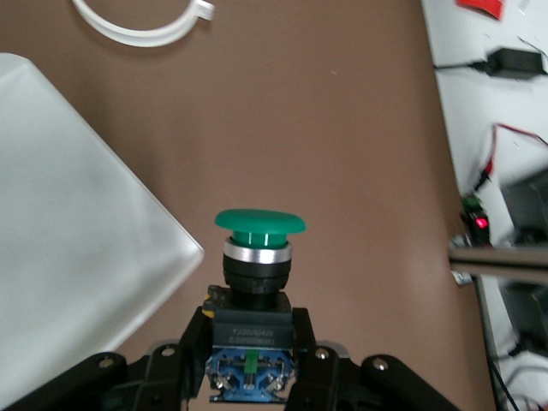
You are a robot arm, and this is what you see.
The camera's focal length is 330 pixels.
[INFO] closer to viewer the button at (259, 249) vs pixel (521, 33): the button at (259, 249)
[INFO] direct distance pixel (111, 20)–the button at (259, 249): 42 cm
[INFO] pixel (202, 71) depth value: 44 cm
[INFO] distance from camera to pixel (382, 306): 49 cm
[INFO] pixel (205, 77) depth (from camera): 44 cm
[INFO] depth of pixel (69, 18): 40 cm
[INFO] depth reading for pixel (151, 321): 40 cm
